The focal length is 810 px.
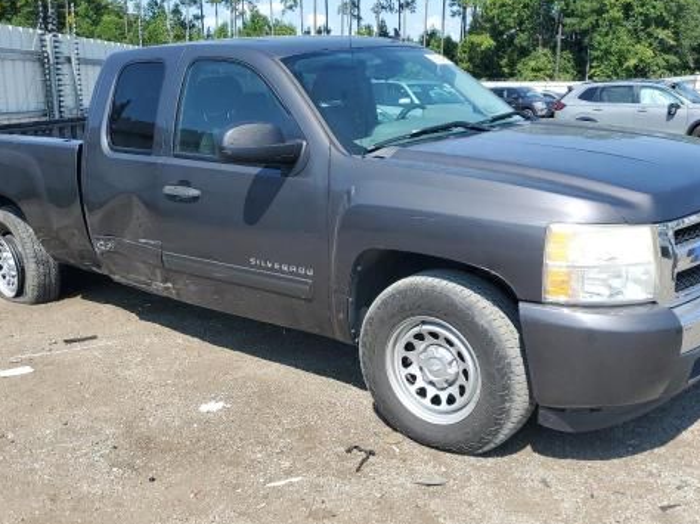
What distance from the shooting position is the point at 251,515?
3.30m

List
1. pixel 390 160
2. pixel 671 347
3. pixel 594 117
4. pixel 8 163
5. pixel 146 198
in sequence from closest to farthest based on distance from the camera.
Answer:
pixel 671 347, pixel 390 160, pixel 146 198, pixel 8 163, pixel 594 117

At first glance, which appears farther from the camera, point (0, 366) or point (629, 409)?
point (0, 366)

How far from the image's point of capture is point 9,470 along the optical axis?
148 inches

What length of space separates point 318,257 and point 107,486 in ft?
4.67

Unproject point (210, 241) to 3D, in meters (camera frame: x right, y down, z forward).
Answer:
(-0.77, -0.11, 4.46)

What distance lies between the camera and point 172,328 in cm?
570

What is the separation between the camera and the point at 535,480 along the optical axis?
3.51 meters

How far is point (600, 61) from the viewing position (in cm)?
6866

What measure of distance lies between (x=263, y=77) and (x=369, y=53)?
706 mm

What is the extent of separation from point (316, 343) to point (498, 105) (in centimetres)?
190

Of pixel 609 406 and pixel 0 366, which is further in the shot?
pixel 0 366

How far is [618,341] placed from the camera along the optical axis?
10.2 feet

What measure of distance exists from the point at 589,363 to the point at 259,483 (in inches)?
59.3

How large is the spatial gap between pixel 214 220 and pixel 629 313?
2.26 meters

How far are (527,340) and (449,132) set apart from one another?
1384 millimetres

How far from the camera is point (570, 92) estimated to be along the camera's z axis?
1803cm

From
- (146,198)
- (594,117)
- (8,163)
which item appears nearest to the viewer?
(146,198)

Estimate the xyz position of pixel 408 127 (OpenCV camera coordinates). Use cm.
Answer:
(30, -69, 418)

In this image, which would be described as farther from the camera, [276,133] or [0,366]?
[0,366]

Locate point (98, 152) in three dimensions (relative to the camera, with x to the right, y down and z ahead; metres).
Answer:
(-1.58, -0.69, 5.08)

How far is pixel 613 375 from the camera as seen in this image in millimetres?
3172

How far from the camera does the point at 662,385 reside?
10.6 feet
